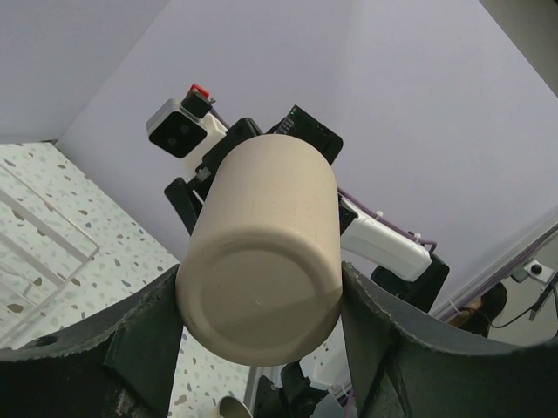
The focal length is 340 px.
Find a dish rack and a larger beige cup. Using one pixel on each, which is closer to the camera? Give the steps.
Dish rack: at (45, 250), depth ≈ 57.2 cm
Larger beige cup: at (258, 280), depth ≈ 11.7 cm
Comparison: 11.7 < 57.2
Closer to the camera: larger beige cup
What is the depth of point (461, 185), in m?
0.831
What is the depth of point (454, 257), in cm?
87.8
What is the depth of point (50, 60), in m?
0.644
